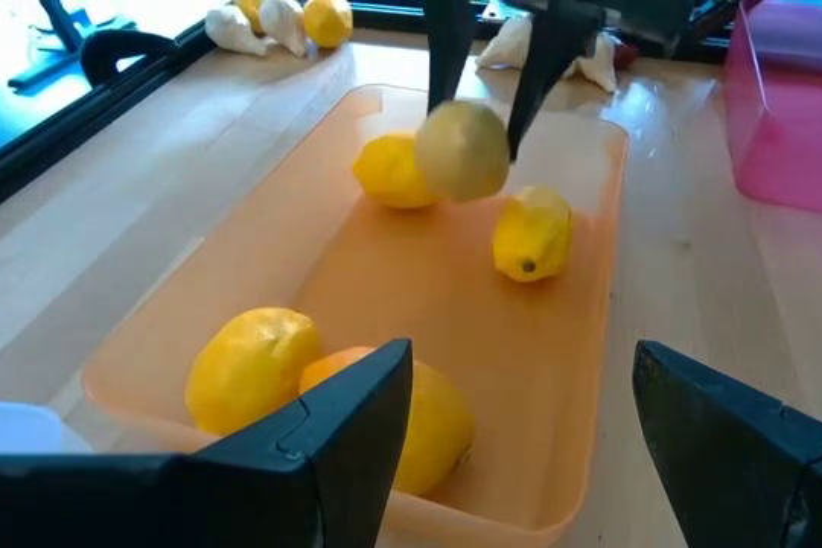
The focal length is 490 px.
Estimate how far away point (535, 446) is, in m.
0.230
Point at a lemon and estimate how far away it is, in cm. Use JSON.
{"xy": [253, 358], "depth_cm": 20.0}
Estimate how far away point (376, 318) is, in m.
0.279
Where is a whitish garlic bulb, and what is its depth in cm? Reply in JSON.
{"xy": [226, 22], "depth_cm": 50.0}
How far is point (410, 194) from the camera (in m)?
0.322
